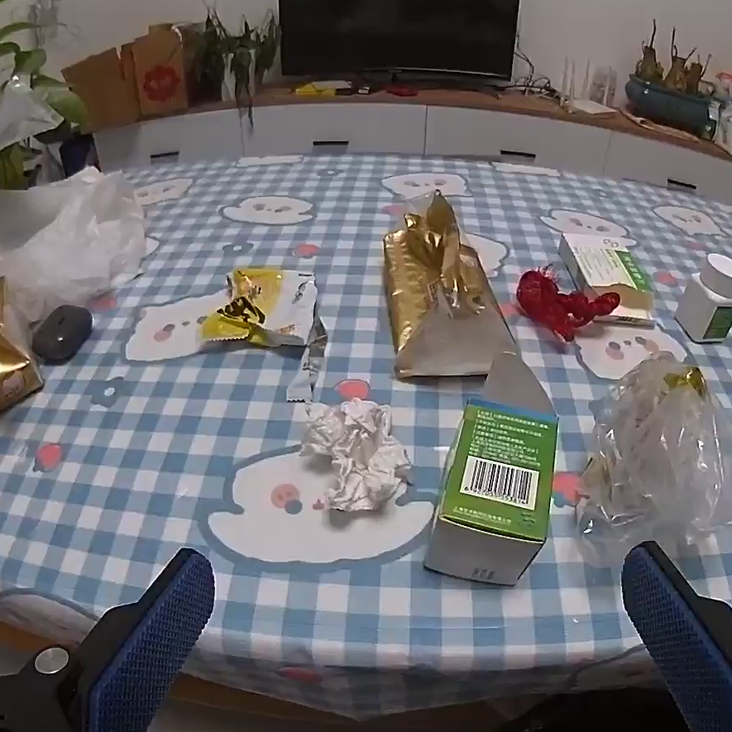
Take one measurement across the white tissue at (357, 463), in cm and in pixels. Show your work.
Physical size ≈ 5.7 cm
Edges: (336, 407), (375, 508)
Size in the image = √((375 - 336)² + (508 - 407)²) = 108 px
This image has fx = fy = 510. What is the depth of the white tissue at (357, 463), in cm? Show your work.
Distance from the camera = focal length × physical size / size in the image = 510 × 5.7 / 108 = 26.9 cm
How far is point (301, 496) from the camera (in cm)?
26.8
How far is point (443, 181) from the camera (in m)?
0.558
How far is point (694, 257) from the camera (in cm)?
48.4
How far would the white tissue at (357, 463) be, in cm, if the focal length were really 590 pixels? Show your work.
Distance from the camera = focal length × physical size / size in the image = 590 × 5.7 / 108 = 31.1 cm
